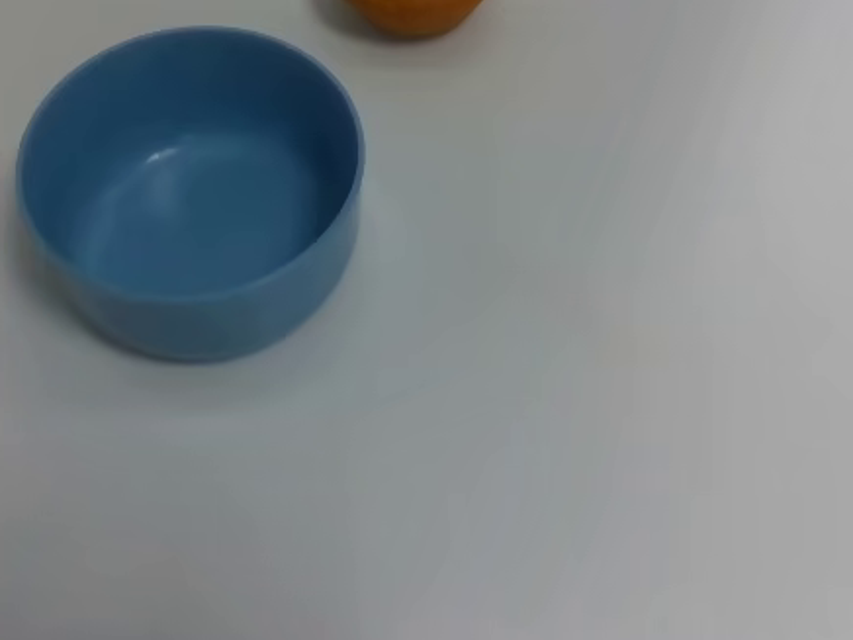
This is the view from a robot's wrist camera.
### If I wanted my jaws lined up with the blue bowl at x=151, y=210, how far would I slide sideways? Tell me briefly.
Looks like 85 mm left.

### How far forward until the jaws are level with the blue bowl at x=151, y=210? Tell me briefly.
298 mm from the fingertips.

